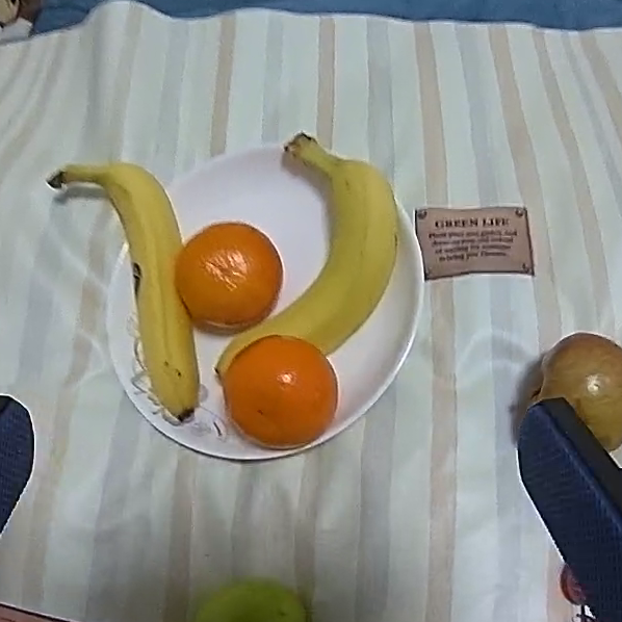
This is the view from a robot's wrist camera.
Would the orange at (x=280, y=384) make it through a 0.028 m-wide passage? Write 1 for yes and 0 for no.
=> 0
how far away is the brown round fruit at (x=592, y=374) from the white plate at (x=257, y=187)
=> approximately 26.5 cm
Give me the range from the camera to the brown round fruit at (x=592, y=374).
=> approximately 29.7 cm
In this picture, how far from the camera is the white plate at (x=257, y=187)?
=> approximately 46.7 cm
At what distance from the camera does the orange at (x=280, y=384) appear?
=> approximately 33.9 cm
